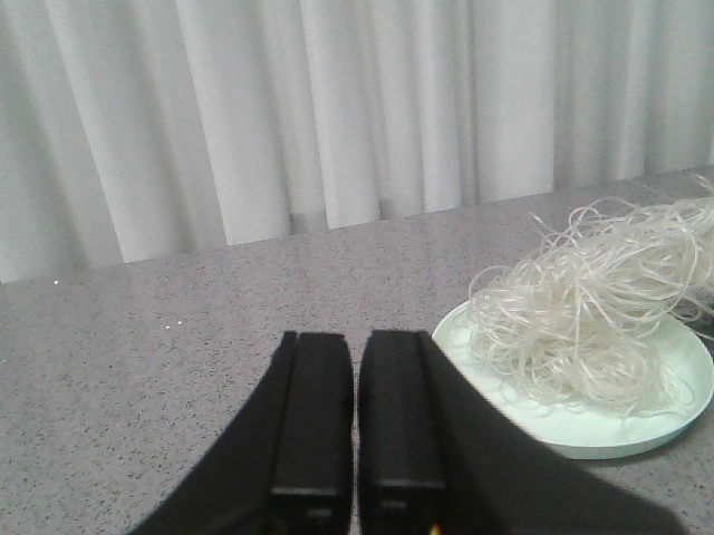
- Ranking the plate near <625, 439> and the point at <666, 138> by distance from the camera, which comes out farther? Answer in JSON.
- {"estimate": "point at <666, 138>"}
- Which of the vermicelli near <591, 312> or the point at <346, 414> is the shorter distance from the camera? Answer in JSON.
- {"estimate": "point at <346, 414>"}
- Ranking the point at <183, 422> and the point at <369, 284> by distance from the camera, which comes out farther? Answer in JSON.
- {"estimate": "point at <369, 284>"}
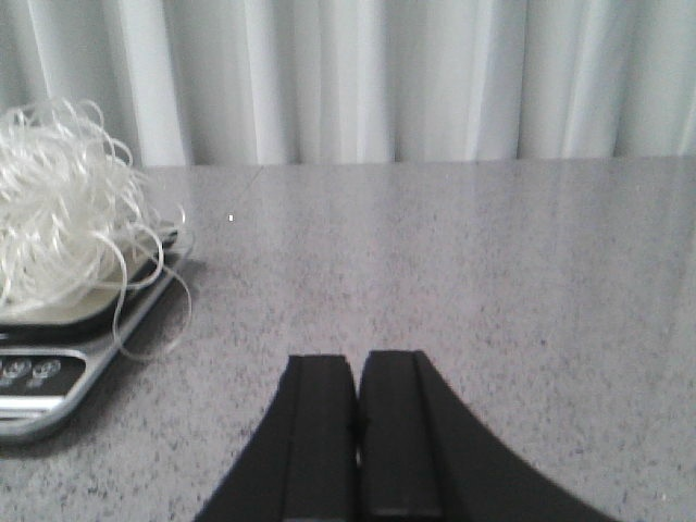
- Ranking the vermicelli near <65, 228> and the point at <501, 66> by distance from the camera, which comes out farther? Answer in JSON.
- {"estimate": "point at <501, 66>"}
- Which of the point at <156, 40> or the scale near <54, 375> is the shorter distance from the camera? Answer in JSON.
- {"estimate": "scale near <54, 375>"}
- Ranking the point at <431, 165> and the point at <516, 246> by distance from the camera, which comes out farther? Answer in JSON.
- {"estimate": "point at <431, 165>"}
